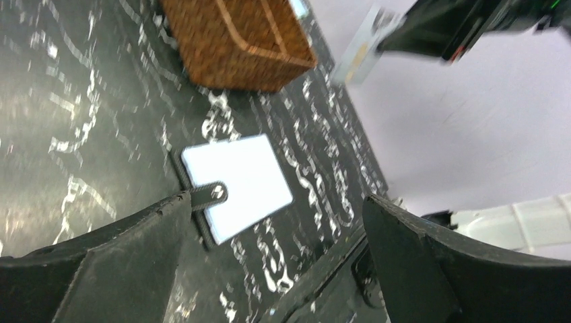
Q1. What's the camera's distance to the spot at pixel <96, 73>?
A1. 24.9 centimetres

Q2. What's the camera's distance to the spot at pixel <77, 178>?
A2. 20.9 centimetres

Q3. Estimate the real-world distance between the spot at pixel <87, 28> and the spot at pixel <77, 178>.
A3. 14.2 centimetres

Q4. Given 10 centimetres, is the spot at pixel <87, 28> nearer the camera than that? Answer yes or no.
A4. no

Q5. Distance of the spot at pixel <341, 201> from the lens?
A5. 52.2 centimetres

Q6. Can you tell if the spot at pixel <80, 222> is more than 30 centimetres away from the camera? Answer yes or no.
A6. no

